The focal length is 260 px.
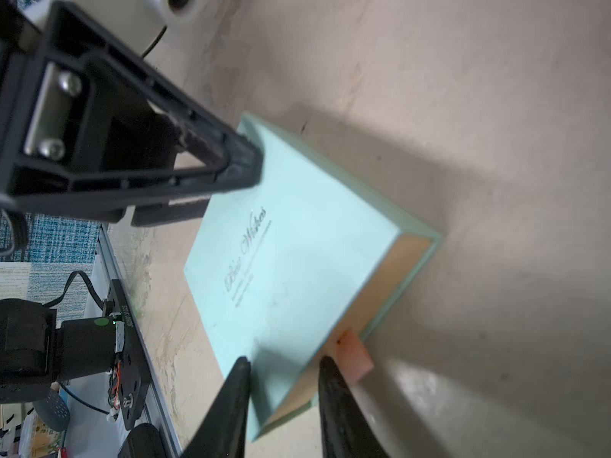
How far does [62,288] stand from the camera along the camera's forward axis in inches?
20.65

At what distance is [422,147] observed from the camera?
0.10 metres

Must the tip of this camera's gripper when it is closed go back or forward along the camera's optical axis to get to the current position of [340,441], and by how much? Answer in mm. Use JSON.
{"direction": "back", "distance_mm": 29}

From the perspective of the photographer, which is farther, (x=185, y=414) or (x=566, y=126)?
(x=185, y=414)

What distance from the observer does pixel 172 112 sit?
0.09 m

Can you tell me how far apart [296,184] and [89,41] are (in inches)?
3.34

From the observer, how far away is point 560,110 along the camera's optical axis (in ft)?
0.24

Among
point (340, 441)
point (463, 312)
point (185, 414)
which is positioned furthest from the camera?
point (185, 414)

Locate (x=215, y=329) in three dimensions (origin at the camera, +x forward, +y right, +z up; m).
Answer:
(0.118, -0.042, -0.044)

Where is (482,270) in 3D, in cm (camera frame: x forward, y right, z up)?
(8.3, 5.4, -1.2)

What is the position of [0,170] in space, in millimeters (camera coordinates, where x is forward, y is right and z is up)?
(68, -90, 16)

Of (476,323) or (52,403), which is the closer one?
(476,323)

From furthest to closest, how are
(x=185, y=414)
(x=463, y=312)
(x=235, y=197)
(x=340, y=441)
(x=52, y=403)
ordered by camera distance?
(x=52, y=403) → (x=185, y=414) → (x=235, y=197) → (x=463, y=312) → (x=340, y=441)

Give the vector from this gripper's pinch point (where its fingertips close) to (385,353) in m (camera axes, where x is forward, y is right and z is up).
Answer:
(0.006, 0.037, 0.006)

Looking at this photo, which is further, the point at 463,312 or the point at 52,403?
the point at 52,403

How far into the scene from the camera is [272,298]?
9.6 cm

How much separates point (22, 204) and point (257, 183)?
3.01 inches

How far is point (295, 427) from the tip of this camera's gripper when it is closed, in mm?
51

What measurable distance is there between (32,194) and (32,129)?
1.9cm

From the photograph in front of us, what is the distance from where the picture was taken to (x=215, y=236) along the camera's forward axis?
128 mm

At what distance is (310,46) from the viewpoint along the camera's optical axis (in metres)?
0.14

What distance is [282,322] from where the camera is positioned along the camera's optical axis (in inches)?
3.58

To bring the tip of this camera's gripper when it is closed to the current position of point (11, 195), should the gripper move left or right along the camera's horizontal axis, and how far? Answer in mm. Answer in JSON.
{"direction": "left", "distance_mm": 81}

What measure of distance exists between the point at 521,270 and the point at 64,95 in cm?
14.9

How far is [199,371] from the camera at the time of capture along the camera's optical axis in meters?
0.19

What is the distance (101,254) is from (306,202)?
594mm

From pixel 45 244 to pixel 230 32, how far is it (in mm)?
569
